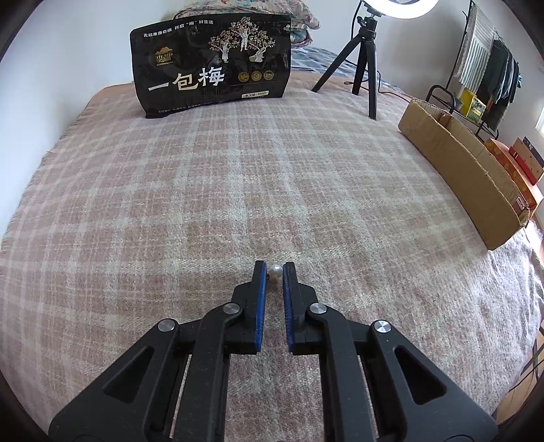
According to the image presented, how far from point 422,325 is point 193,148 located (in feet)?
0.856

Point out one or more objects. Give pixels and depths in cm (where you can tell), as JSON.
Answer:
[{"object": "ring light tripod", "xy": [364, 58]}, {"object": "black snack bag", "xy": [211, 65], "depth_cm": 23.1}]

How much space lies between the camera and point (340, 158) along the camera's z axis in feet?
0.697

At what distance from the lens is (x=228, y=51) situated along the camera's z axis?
226mm

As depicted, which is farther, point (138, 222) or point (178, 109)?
point (178, 109)

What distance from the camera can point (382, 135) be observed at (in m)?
0.269

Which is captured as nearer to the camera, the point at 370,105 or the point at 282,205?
the point at 282,205

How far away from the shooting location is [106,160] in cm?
18.0

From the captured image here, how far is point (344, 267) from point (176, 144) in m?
0.203

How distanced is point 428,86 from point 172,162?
248.7cm

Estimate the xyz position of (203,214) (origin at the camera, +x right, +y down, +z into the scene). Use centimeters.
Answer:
(-5.2, 0.0, 15.1)

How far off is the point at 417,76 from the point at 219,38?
219.8cm

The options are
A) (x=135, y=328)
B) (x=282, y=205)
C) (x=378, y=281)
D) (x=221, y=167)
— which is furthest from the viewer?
(x=221, y=167)

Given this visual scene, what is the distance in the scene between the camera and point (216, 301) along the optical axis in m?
0.114

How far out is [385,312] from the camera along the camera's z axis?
11.6 cm

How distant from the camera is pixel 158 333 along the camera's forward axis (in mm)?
56

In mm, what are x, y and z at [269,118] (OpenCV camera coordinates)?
(-4, -125, 253)

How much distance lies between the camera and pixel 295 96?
321 millimetres
